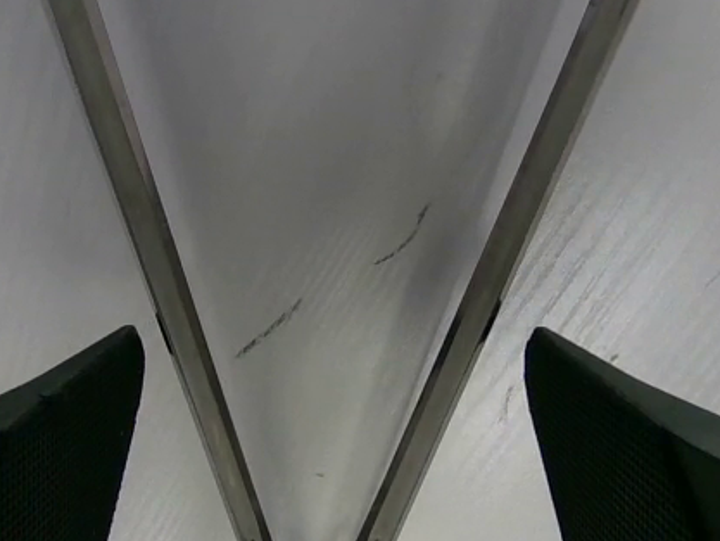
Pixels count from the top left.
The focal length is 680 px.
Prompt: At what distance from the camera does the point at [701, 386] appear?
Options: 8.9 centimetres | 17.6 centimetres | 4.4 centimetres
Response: 17.6 centimetres

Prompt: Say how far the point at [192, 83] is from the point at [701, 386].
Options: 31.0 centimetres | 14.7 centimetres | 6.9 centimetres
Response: 14.7 centimetres

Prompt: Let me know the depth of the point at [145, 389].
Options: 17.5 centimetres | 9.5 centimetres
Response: 17.5 centimetres

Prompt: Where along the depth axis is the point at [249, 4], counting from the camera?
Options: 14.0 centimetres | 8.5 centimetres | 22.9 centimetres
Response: 14.0 centimetres

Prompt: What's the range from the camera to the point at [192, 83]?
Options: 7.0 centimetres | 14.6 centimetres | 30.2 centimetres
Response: 14.6 centimetres

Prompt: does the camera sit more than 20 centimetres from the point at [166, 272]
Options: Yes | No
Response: No

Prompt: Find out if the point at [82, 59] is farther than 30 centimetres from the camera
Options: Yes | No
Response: No

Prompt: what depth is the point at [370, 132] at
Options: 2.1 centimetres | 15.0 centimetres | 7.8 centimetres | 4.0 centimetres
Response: 15.0 centimetres

